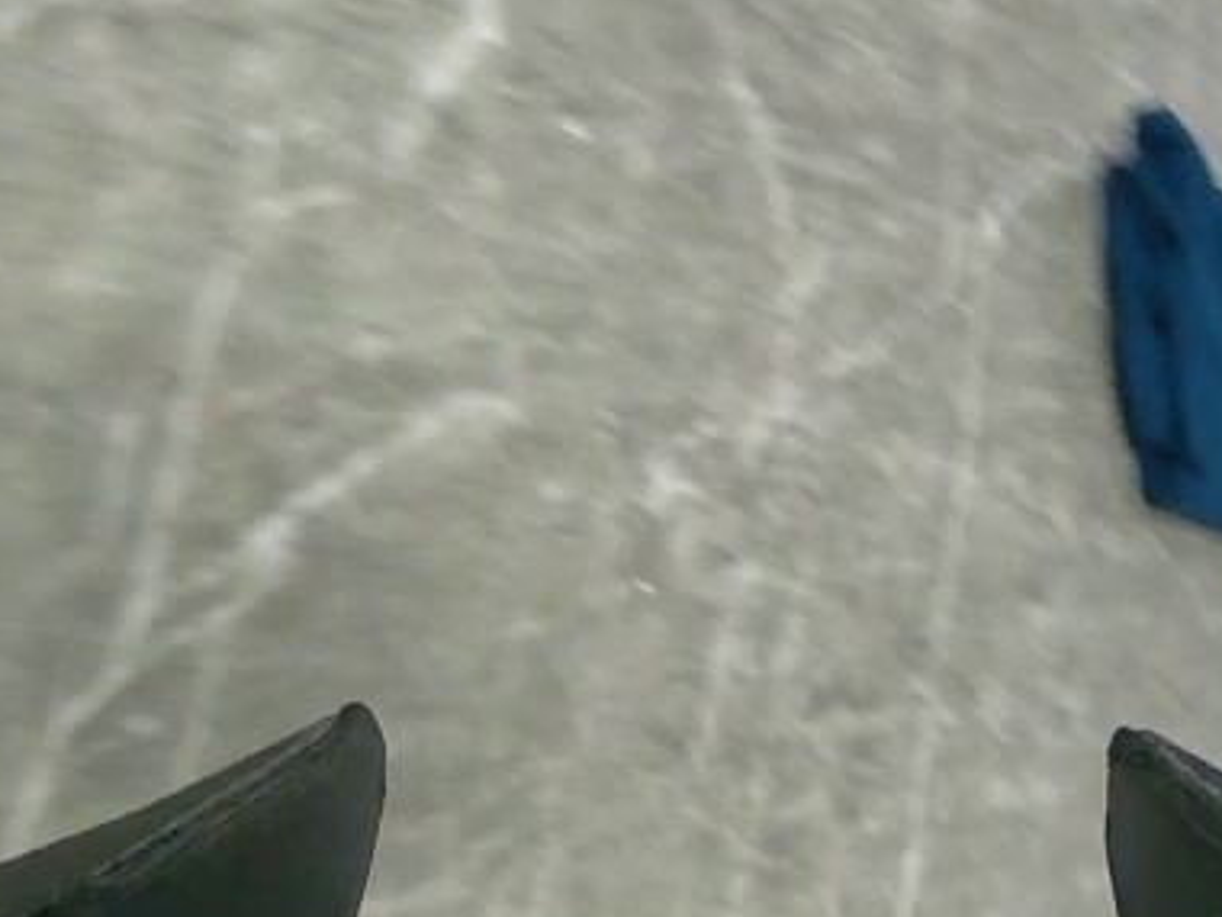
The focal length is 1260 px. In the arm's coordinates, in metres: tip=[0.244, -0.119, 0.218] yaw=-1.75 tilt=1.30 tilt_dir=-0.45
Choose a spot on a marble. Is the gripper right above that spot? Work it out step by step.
Marble: pixel (483, 278)
Going straight down, the gripper lands at: (164, 864)
Error right in the picture: about 0.063 m
Error up in the picture: about 0.183 m
Picture right, in the arm's axes = (cos(yaw), sin(yaw)) = (cos(-1.75), sin(-1.75)) = (-0.178, -0.984)
Picture up, in the arm's axes = (-sin(yaw), cos(yaw)) = (0.984, -0.178)
Move = error right * picture right + error up * picture up = 0.063 * (-0.178, -0.984) + 0.183 * (0.984, -0.178) = (0.169, -0.095) m
New position = tip + move = (0.244, -0.119) + (0.169, -0.095) = (0.413, -0.214) m
Distance to move = sqrt(0.169^2 + (-0.095)^2) = 0.194 m
Lined up (within 0.02 m)? 0.194 >= 0.02, so no
